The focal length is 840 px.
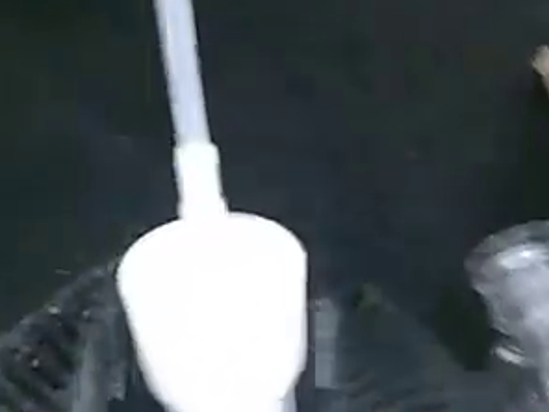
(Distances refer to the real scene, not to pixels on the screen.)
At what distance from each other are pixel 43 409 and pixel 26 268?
82mm

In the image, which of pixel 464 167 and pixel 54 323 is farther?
pixel 464 167

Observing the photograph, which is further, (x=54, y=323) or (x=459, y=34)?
(x=459, y=34)

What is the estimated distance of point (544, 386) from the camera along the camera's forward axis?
16.4cm

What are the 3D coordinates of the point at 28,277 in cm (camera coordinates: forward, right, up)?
(17.9, -5.3, -1.5)

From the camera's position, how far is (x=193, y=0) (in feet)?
0.570

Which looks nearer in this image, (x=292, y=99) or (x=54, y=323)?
(x=54, y=323)

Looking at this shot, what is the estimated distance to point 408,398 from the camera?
0.338 feet

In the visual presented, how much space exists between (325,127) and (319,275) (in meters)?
0.032

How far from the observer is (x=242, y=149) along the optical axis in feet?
0.584

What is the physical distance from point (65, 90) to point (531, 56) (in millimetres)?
98

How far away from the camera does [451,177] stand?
0.183 meters

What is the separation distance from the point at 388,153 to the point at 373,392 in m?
0.084

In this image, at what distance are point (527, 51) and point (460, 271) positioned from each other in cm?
4.9

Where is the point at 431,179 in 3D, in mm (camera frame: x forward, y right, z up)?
(182, 33, 6)

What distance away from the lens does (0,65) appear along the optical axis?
172 mm

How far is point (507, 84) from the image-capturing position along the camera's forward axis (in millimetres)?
181

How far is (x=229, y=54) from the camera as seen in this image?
0.175m

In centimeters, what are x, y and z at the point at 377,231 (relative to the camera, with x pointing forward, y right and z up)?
(18.3, 2.2, -0.5)

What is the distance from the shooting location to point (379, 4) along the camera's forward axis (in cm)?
17.6
